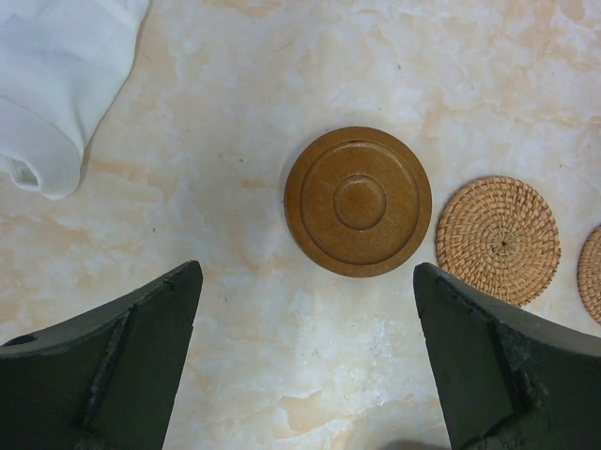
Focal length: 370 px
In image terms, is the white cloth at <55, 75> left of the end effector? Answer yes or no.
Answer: yes
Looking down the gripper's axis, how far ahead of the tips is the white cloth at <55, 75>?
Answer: 13.4 centimetres
